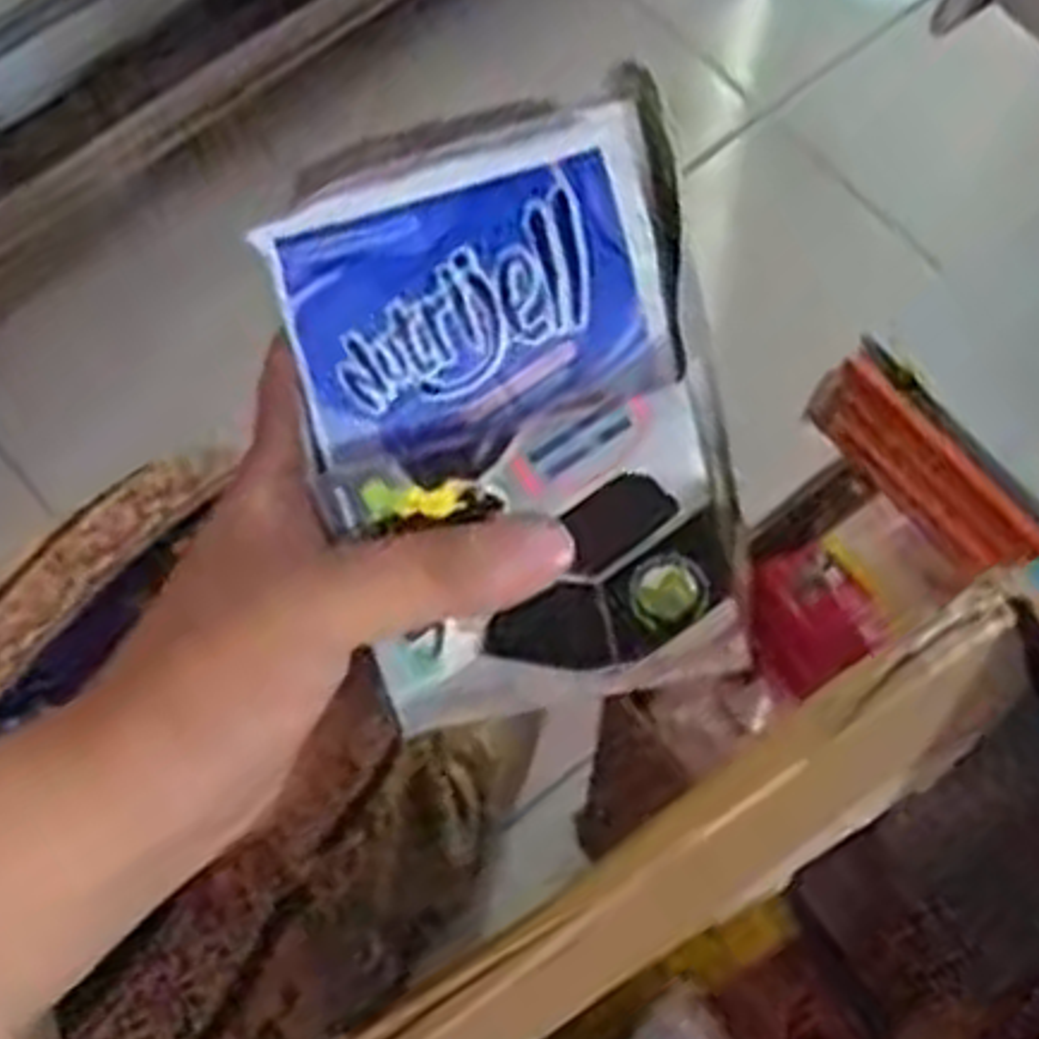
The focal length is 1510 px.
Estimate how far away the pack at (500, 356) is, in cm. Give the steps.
Endpoints: (441, 120), (576, 697)
Physical size ≈ 12.6 cm
Size in pixels = √((576 - 441)² + (697 - 120)²) = 593 px
Distance from the camera = focal length × physical size / size in pixels = 1510 × 12.6 / 593 = 32.1 cm
